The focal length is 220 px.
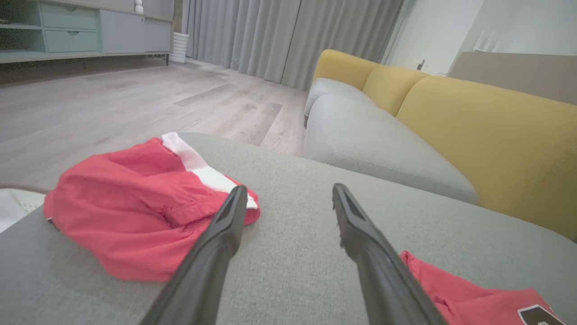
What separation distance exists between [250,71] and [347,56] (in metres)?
1.67

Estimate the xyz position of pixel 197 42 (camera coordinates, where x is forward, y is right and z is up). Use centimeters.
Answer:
(350.9, -146.8, 210.5)

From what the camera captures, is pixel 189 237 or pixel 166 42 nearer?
pixel 189 237

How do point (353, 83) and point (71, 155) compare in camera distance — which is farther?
point (353, 83)

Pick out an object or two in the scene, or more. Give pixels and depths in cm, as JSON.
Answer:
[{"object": "yellow backrest", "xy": [473, 127], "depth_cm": 88.0}]

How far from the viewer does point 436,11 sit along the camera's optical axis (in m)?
2.06

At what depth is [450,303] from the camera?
0.703 feet

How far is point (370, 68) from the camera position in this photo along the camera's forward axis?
2.62 m

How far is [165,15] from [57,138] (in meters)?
2.75

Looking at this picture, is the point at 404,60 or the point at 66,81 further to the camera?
the point at 404,60

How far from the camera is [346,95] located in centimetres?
176.0

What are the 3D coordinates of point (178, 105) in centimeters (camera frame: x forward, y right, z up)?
(160.7, -80.7, 48.8)

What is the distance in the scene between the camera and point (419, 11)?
8.120 feet

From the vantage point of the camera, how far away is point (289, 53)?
349.0 cm

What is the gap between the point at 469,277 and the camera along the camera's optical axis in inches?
10.77

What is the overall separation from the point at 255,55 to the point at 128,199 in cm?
384.5

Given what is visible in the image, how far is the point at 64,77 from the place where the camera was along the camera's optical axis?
1513 millimetres

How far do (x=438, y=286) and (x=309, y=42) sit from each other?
381.7 cm
